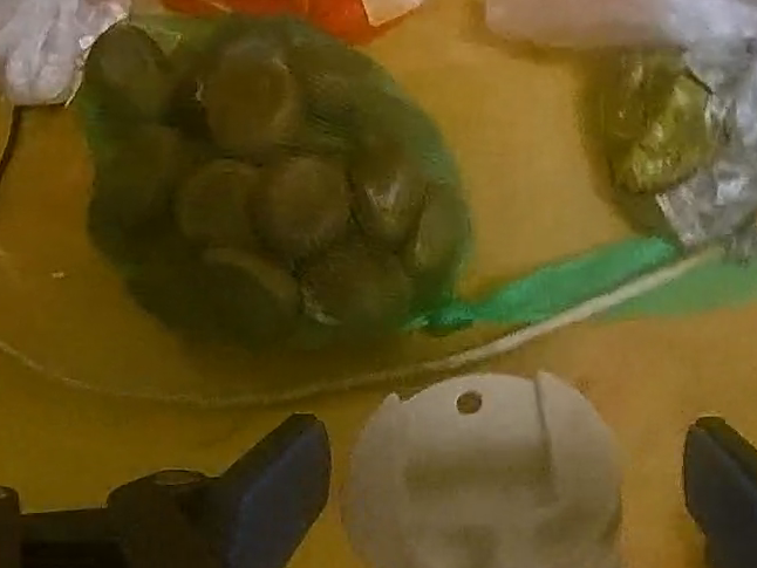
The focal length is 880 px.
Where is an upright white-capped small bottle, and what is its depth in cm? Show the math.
Position in the image: (485, 514)
Endpoints: (344, 517), (623, 512)
Apparent size = sqrt((623 - 344)^2 + (517 - 512)^2) = 279 px
Actual size ≈ 4.5 cm
Distance from the camera = focal length * actual size / apparent size = 880 * 4.5 / 279 = 14.2 cm
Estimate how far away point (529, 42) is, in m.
0.31
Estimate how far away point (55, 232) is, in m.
0.30
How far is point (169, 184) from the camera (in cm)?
24.4
